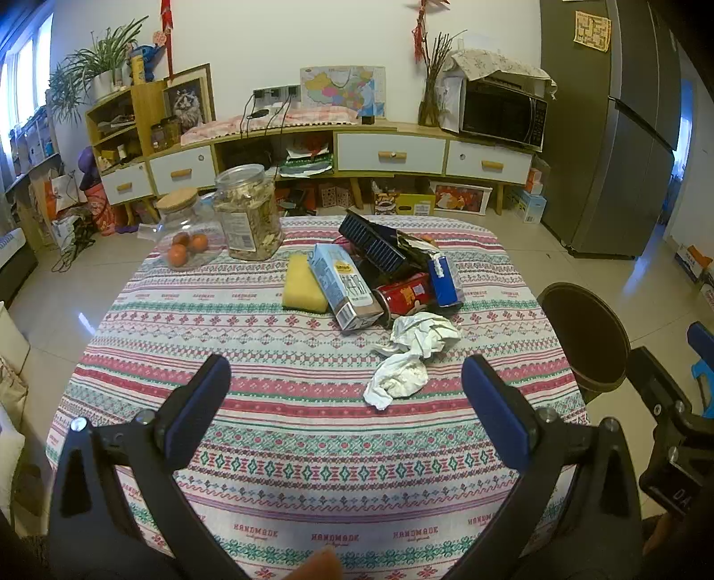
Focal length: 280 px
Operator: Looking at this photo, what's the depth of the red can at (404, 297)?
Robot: 31.7 cm
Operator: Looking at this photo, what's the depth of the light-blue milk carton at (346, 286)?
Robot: 32.0 cm
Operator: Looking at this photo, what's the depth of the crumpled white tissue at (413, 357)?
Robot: 25.9 cm
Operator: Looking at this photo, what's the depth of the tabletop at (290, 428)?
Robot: 23.7 cm
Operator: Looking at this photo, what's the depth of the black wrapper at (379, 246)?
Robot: 32.2 cm
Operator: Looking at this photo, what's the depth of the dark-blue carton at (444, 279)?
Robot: 30.0 cm
